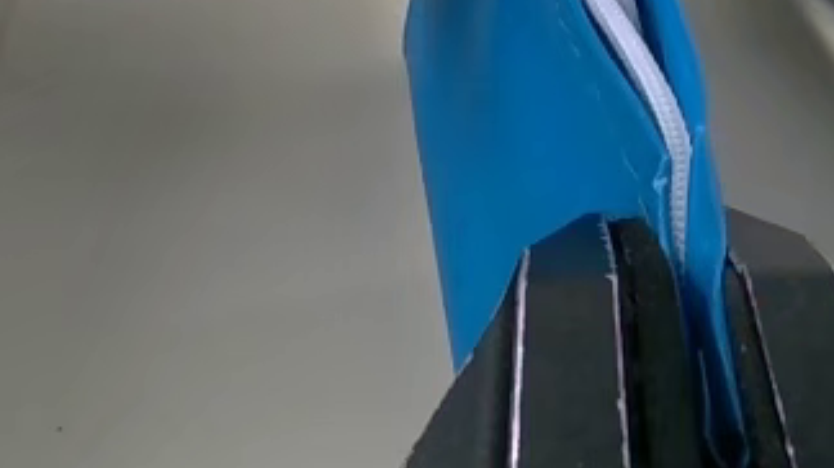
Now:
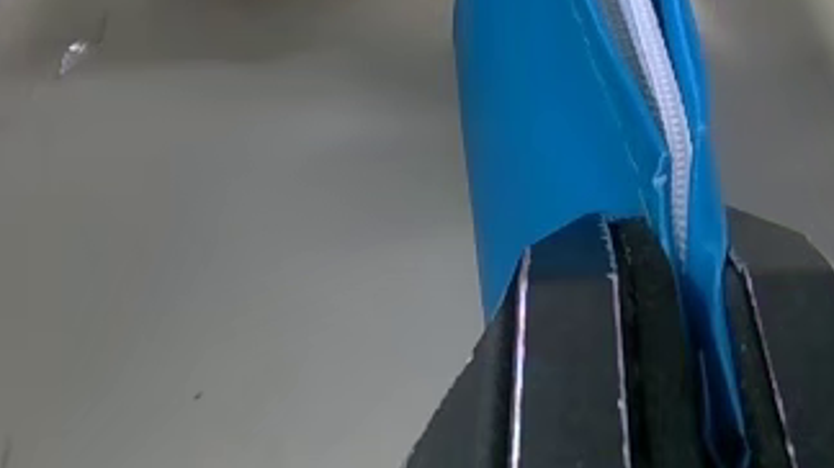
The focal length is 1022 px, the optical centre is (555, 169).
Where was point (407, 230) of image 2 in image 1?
[283, 253]
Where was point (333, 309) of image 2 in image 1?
[203, 337]
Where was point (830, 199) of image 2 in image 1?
hidden
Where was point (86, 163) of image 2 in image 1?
out of view
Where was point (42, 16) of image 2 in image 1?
out of view
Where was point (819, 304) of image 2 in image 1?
on the gripper
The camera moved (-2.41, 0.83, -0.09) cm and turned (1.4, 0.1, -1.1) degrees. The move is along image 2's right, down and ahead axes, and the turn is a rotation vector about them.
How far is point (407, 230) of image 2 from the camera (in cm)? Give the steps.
Same point in image 1: (283, 253)
Lens distortion: small
Without the rotation = (283, 253) rotated by (-1.4, -0.1, 1.1) degrees = (279, 273)
Parallax in x = 279 − 407 = -128 px
Pixels from centre = 279 − 555 = -276 px
Depth = (focal length × move right − pixels from centre × move ahead) ÷ parallax = (1022 × (-2.41) − (-276) × (-0.09)) ÷ (-128) = (-2463.02 − 24.84) ÷ (-128) = -2487.86 ÷ (-128) = 19.4 cm
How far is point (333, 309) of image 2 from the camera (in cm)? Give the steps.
Same point in image 1: (203, 337)
Lens distortion: small
Without the rotation = (203, 337) rotated by (-1.4, -0.1, 1.1) degrees = (196, 356)
Parallax in x = 196 − 333 = -137 px
Pixels from centre = 196 − 555 = -359 px
Depth = (focal length × move right − pixels from centre × move ahead) ÷ parallax = (1022 × (-2.41) − (-359) × (-0.09)) ÷ (-137) = (-2463.02 − 32.31) ÷ (-137) = -2495.33 ÷ (-137) = 18.2 cm
